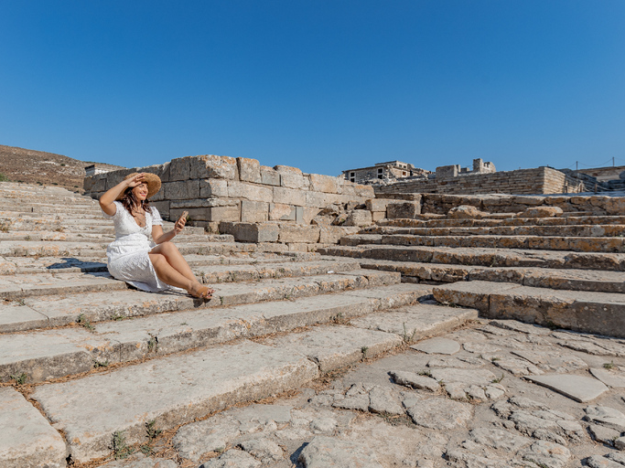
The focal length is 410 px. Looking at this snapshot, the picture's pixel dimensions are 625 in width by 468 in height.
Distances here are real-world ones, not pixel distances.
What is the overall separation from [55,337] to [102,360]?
39 centimetres

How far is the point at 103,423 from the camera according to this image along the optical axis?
1725mm

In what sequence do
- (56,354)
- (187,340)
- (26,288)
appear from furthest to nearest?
(26,288) → (187,340) → (56,354)

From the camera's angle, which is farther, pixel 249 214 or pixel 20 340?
pixel 249 214

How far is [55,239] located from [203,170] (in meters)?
2.68

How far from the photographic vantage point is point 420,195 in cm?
1077

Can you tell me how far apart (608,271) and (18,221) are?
25.2 feet

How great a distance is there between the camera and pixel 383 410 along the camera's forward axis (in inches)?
84.5

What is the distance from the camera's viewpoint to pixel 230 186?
7540 millimetres

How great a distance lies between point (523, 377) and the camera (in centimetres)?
264

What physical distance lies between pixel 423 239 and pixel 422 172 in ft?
111

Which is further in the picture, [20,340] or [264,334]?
[264,334]

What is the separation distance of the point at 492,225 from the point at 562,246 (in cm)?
195

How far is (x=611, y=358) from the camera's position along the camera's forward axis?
3.00 meters

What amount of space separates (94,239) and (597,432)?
592 cm

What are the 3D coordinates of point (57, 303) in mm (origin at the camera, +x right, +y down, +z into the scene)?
(-1874, 514, 3021)

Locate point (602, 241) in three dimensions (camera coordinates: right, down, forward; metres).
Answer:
(3.76, 0.10, 5.27)

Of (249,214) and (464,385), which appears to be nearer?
(464,385)

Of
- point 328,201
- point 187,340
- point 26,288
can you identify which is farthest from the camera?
point 328,201

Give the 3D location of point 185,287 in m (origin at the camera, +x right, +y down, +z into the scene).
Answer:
(-1.05, 0.44, 3.39)

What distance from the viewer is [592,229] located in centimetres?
602

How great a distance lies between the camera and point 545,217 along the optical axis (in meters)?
7.58

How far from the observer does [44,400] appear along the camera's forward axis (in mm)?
1892
